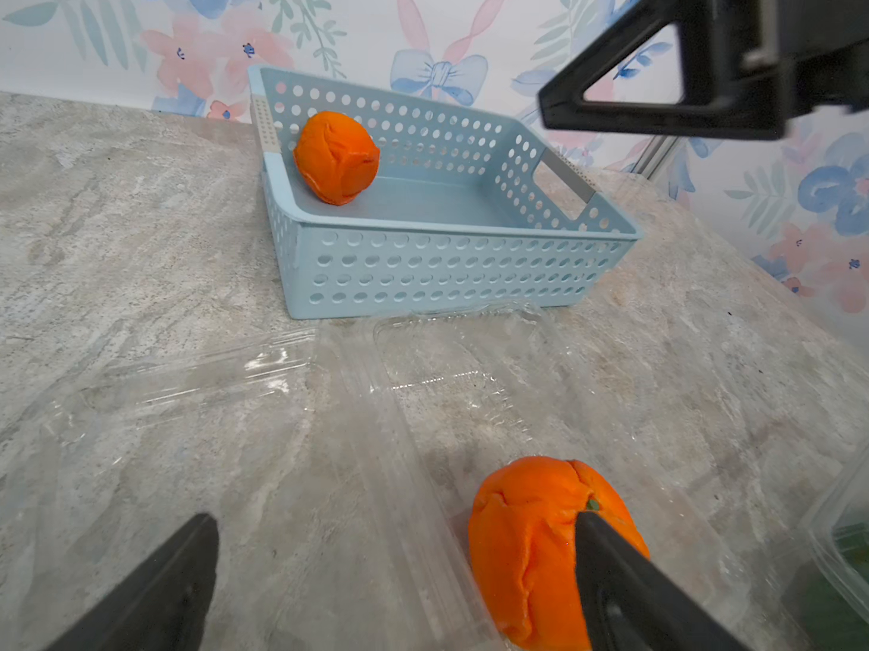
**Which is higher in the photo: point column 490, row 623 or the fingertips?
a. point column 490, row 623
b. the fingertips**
b

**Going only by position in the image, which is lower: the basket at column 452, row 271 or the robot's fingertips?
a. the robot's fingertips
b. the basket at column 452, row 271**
a

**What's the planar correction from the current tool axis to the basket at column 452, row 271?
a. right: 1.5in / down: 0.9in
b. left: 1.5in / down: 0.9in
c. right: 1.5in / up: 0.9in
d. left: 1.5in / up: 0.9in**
a

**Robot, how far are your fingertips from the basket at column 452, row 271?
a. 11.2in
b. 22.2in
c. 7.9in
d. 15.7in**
c

